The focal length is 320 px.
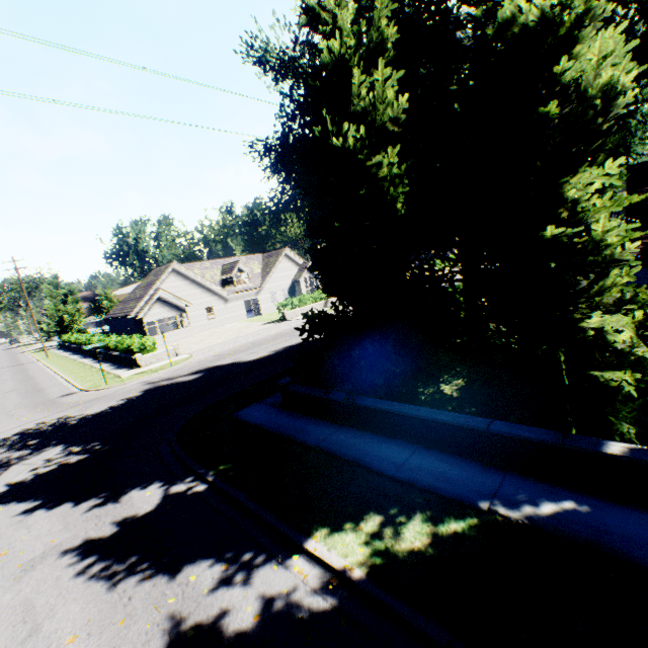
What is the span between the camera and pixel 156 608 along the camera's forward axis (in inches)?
186

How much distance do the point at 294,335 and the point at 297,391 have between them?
13.1 m

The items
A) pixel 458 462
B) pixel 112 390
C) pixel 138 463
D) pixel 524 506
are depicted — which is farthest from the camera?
pixel 112 390

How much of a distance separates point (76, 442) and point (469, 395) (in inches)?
521

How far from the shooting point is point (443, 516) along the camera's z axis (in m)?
5.21

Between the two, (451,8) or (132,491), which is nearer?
(132,491)

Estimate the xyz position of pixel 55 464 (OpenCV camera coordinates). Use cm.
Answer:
(-835, 436, 1006)

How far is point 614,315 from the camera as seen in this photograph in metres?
4.89

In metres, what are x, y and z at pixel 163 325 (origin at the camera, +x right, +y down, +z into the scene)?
(-20.82, 0.20, 42.03)

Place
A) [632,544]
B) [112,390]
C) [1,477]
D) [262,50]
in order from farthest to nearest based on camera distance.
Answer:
1. [112,390]
2. [262,50]
3. [1,477]
4. [632,544]

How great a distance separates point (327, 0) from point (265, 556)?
455 inches

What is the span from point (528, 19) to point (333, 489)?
27.8ft

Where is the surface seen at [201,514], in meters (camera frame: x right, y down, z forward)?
(-2.47, 3.86, 6.55)

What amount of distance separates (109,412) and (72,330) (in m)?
52.1

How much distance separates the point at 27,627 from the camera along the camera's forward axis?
191 inches

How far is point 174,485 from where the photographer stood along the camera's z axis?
7.75m

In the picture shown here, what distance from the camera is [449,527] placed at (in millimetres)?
5008

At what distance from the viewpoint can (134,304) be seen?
31906mm

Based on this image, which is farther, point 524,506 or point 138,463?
point 138,463

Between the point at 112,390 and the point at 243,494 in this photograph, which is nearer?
the point at 243,494

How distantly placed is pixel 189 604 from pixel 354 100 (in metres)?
10.0

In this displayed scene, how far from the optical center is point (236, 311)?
38.3 meters

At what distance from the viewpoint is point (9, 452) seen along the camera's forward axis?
11844 millimetres
